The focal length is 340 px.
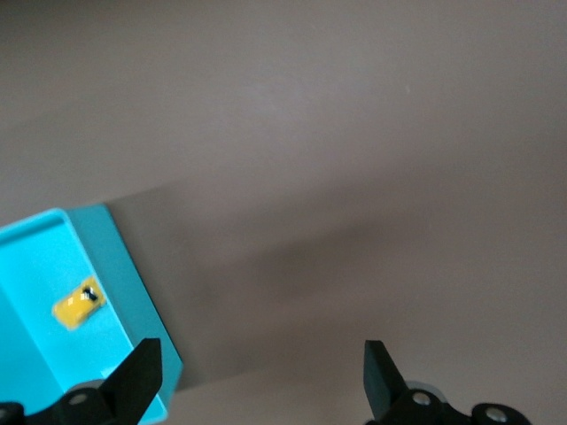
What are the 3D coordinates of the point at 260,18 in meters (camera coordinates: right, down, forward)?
(-0.028, -0.222, 0.382)

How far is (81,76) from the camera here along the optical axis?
1.332 ft

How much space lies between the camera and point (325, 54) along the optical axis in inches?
15.15

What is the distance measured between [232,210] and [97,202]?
17.7 centimetres

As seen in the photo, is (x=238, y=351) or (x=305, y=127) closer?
(x=305, y=127)

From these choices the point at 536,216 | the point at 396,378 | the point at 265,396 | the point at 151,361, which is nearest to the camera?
the point at 396,378

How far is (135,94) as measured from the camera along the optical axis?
40.6 centimetres

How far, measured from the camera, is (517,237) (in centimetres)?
43.2

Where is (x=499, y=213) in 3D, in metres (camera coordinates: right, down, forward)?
(0.265, -0.003, 0.425)

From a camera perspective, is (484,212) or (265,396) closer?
(484,212)

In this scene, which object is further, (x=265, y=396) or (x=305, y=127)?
(x=265, y=396)

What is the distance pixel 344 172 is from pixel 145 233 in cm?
26.6

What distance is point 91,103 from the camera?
0.411 meters

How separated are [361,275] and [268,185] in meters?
0.169

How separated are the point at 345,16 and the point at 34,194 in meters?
0.441

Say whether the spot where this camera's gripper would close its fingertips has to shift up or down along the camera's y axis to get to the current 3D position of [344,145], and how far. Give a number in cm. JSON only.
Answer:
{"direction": "up", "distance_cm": 14.6}

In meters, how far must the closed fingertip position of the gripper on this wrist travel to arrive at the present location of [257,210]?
0.277

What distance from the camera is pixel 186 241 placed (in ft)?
1.463

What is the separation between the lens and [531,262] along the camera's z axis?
17.34 inches

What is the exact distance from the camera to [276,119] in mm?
403

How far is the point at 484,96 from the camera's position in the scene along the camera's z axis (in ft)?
1.284

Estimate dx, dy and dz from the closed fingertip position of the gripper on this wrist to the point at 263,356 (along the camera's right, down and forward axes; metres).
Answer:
(-0.022, 0.137, 0.321)

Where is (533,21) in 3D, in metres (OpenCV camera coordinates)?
(0.270, -0.213, 0.373)

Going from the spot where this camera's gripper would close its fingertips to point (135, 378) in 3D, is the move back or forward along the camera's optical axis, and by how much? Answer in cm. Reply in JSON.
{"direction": "back", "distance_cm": 4.0}

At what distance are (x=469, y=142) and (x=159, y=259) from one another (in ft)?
1.357

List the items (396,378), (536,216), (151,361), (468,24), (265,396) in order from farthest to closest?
(265,396) → (536,216) → (468,24) → (151,361) → (396,378)

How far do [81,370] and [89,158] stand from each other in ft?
1.039
